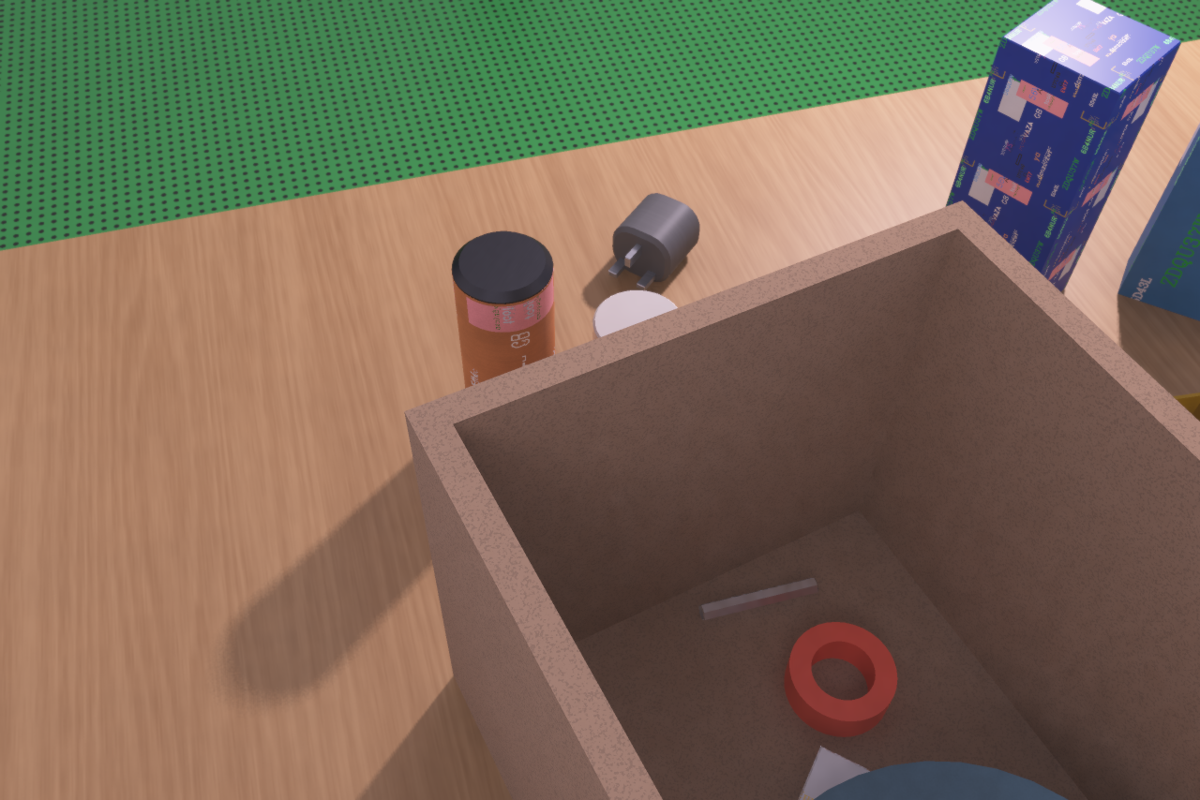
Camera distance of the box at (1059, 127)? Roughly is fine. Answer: 25 inches.
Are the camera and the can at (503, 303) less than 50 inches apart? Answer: Yep.
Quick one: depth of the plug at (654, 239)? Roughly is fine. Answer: 29 inches.
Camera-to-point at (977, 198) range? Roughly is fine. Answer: 28 inches.
